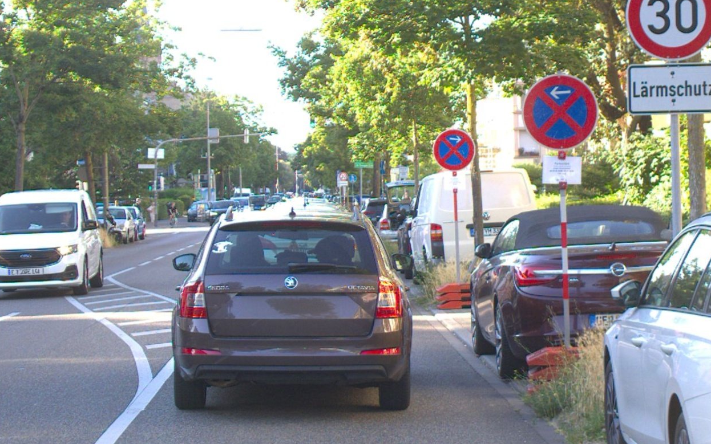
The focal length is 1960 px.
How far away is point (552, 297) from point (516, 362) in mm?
1053

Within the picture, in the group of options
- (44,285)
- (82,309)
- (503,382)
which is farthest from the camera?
(44,285)

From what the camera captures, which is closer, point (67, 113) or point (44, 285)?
point (44, 285)

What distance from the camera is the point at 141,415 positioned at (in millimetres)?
14054

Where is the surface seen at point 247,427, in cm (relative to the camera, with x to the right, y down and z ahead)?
(-74, 140, 1336)

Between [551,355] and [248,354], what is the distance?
10.5 ft

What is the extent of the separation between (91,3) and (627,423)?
4413 centimetres

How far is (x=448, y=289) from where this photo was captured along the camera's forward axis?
2859 cm

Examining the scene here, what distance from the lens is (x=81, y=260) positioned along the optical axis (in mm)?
32586

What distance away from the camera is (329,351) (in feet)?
43.0

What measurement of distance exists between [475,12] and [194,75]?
41.3 meters

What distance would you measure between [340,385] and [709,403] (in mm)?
5600

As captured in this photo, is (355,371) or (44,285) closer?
(355,371)

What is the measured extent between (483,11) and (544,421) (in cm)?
1479

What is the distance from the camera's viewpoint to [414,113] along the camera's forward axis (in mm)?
49976

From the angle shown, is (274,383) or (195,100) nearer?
(274,383)

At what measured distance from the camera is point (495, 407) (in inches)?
581

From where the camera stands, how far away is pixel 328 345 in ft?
43.4

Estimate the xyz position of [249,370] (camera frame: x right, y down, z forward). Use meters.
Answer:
(-0.71, 0.99, 13.05)

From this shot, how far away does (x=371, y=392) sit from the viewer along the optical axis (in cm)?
1398

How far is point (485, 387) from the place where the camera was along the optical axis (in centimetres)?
1631

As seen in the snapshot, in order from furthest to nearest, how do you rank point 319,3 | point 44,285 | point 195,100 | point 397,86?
point 195,100 → point 397,86 → point 319,3 → point 44,285

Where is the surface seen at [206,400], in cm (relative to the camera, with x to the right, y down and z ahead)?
(-106, 127, 1392)
